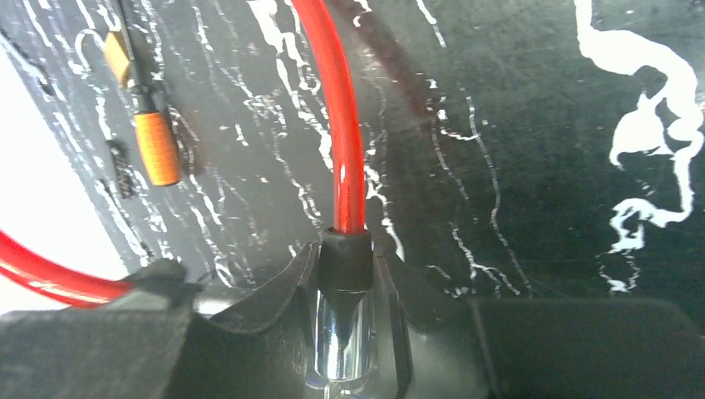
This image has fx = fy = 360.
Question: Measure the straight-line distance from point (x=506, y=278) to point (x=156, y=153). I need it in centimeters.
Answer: 28.7 centimeters

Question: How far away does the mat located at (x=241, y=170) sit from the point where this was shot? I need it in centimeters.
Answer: 27.1 centimeters

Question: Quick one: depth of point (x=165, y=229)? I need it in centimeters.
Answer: 42.0 centimeters

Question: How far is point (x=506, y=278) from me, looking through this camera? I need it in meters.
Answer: 0.168 meters

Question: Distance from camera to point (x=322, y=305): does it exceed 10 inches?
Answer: no

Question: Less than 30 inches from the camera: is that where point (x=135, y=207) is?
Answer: yes

